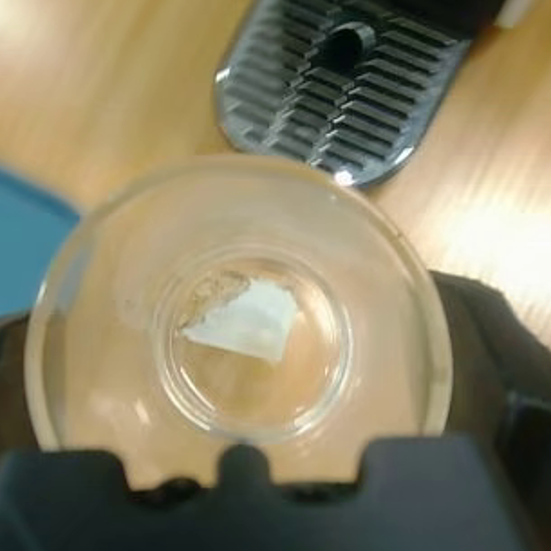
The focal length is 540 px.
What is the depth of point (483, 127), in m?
0.220
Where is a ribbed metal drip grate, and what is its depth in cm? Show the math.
Pixel: (335, 82)
Endpoints: (236, 46), (428, 124)
Span in the image = sqrt((428 - 236)**2 + (124 - 46)**2) = 207 px
Real span ~ 8.0 cm
Distance from the camera = focal length * real span / span in the image = 540 * 8.0 / 207 = 20.9 cm
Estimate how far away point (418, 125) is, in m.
0.199
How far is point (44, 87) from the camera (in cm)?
24.8
